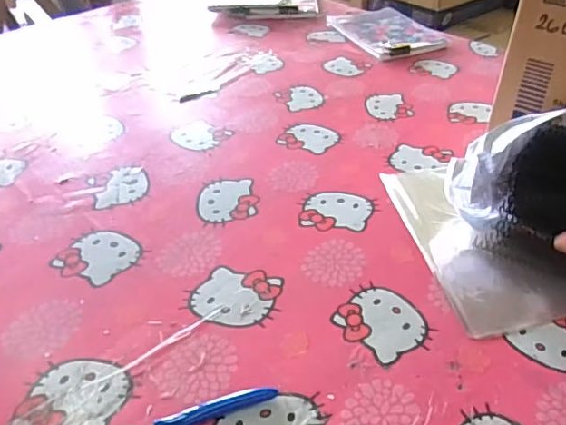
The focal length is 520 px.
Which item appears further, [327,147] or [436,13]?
[436,13]

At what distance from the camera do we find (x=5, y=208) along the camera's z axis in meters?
0.64

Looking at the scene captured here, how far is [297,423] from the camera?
40.6cm

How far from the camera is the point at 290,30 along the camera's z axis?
41.66 inches

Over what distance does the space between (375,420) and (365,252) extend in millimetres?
189

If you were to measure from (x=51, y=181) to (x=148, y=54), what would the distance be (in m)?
0.41

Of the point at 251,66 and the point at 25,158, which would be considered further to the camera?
the point at 251,66

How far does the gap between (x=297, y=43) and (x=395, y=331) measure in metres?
0.70

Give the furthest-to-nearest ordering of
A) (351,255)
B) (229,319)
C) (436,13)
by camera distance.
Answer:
(436,13) → (351,255) → (229,319)

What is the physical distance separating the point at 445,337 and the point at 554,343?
96 mm

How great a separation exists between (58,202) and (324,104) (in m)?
0.40

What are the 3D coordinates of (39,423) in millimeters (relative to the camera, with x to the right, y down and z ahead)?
(-187, 164, 424)

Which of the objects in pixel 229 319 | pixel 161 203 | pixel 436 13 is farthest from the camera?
pixel 436 13

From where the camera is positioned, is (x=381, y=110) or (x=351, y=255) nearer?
(x=351, y=255)

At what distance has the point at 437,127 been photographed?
740 millimetres

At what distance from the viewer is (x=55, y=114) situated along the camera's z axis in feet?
2.67

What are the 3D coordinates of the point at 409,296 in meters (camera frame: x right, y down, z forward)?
(0.125, 0.082, 0.499)

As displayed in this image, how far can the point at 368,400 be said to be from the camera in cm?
41.7

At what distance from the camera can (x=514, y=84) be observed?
56.5cm

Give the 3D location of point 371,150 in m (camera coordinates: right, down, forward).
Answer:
(0.122, -0.084, 0.699)

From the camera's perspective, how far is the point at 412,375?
431 millimetres

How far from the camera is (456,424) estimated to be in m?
0.40

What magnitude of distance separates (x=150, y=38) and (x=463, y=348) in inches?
33.75
